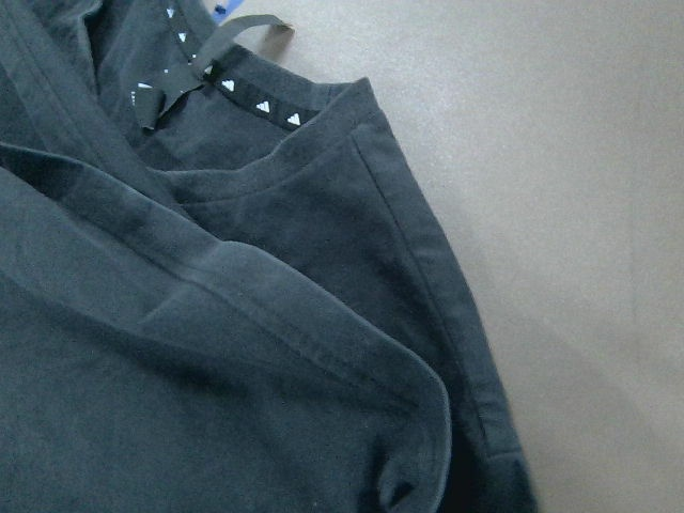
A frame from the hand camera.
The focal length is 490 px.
Is point (510, 123) more distant from the camera than 8.7 cm?
=> yes
Is point (604, 30) more distant from the camera than 10 cm?
=> yes
Is point (115, 468) more distant from the camera than 40 cm?
=> no
Is point (27, 140) more distant from the camera than 50 cm?
=> no
